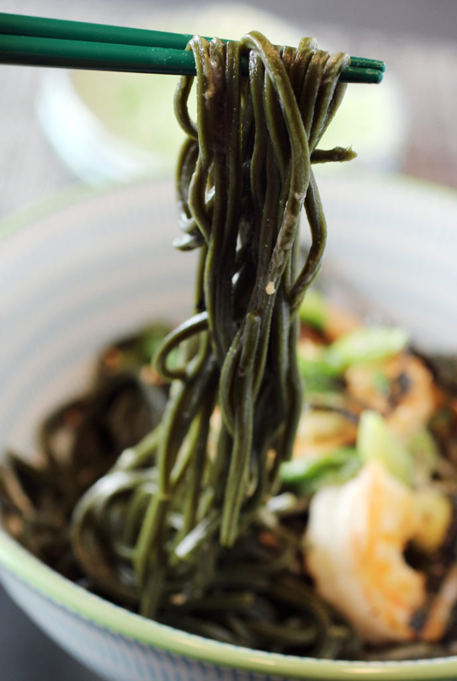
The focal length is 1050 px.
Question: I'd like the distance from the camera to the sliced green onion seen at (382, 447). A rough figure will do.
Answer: Looks like 28 cm.

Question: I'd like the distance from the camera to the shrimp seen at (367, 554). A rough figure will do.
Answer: Looks like 26 cm.

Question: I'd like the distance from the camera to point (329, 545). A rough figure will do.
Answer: Looks like 27 cm.

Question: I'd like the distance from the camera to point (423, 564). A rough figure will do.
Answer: Looks like 27 cm.

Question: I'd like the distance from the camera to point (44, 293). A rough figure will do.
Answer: Looks like 29 cm.

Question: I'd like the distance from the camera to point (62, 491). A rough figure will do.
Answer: Looks like 29 cm.

